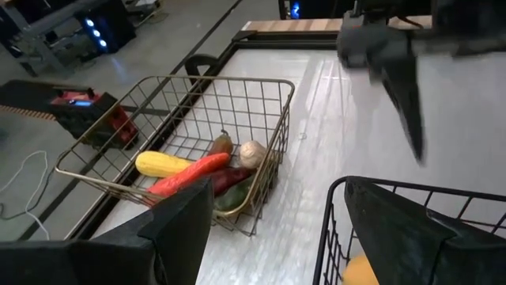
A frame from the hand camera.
Quick check: fingertips to the dark red pepper at [227, 176], along the approach axis, how far? No need to be exact.
23 centimeters
Along the approach direction, how far is the carrot at [213, 162] past the fingertips? No need to be exact.
25 centimeters
Where does the carrot at [213, 162] sit laterally compared with the fingertips? No need to be exact.
Left: 7 centimeters
How far laterally do the gripper fingers have to travel to be aligned with the dark red pepper at [227, 176]? No need to be exact.
Left: 5 centimeters
